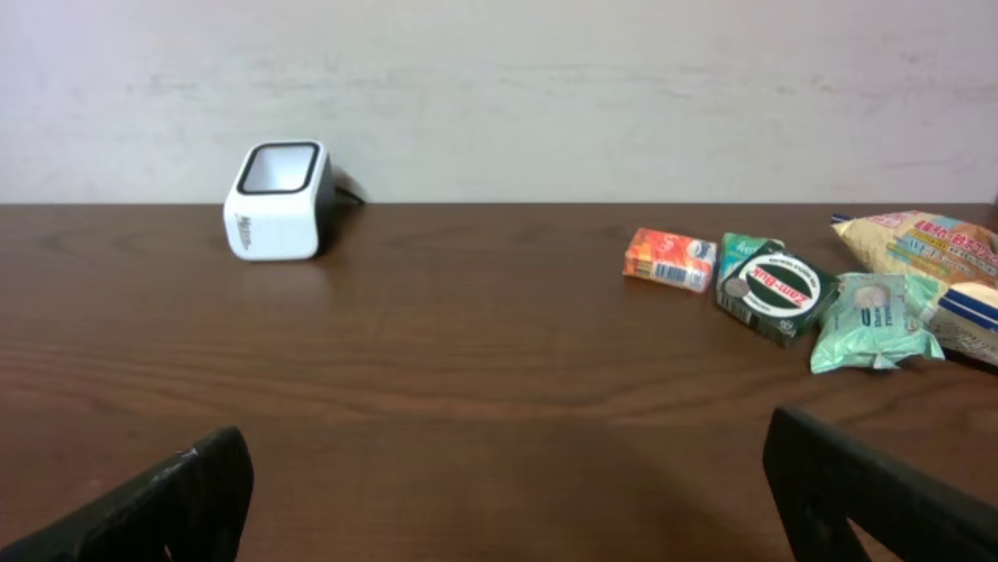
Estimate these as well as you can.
(1) Teleop check — nudging the hand 0.3 m forward, would it still be short of the green tissue pack at (875, 333)? Write 1 for yes and 0 for no.
Solution: 0
(2) What's the approach distance from the fingertips to the green Zam-Buk box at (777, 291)? Answer in meters.
Solution: The green Zam-Buk box: 0.273 m.
(3) Relative to the hand, does the green tissue pack at (875, 333) fall on the left or right?
Solution: From what I can see, right.
(4) Left or right: which way must the jaws travel to line up with the green Zam-Buk box?
Solution: It's right for the green Zam-Buk box.
